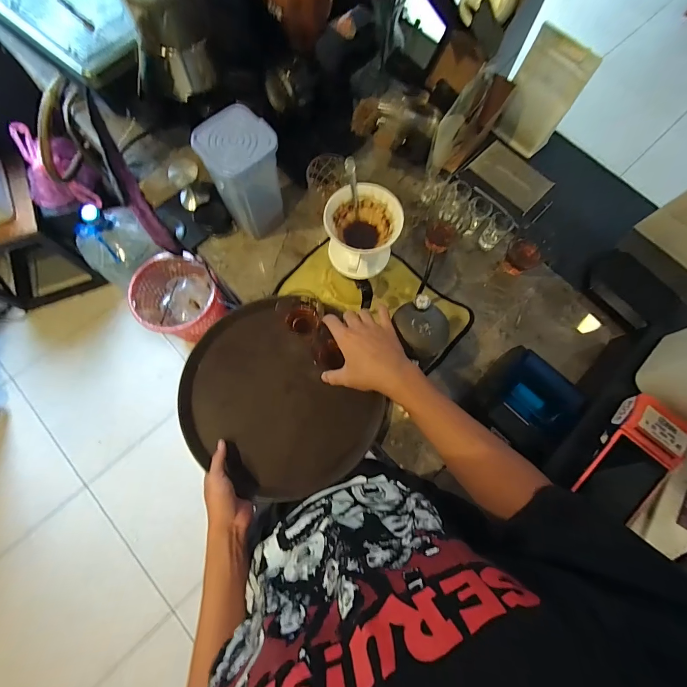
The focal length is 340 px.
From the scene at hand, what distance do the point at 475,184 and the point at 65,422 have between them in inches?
70.07

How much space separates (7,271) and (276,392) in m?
1.90

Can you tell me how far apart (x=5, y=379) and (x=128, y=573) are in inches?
38.96

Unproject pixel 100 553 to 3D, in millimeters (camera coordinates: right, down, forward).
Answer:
(-974, 839, 1357)

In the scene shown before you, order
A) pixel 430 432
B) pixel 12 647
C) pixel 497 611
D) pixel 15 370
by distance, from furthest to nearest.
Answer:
pixel 15 370 → pixel 12 647 → pixel 430 432 → pixel 497 611

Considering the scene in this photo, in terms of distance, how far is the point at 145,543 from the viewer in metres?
1.35

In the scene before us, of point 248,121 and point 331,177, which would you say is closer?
point 248,121

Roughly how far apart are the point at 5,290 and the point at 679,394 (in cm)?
245.8

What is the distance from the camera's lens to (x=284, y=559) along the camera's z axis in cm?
34.3

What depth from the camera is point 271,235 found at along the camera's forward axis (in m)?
0.69

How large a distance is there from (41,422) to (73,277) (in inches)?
26.77

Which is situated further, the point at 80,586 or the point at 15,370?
the point at 15,370

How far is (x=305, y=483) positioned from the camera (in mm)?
567

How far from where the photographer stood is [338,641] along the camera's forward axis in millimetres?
217

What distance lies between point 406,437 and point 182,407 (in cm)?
38.5

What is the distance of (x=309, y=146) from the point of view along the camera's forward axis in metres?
0.70

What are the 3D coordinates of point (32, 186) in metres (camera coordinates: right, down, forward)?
(-1.136, -0.573, 1.237)

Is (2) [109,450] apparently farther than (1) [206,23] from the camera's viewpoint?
Yes

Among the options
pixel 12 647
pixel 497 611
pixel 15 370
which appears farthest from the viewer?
pixel 15 370

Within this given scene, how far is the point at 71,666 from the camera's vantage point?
125.4 cm

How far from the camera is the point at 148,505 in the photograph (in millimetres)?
1370

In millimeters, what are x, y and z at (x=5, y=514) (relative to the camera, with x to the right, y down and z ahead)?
(-1348, 681, 1351)

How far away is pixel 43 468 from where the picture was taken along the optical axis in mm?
1395
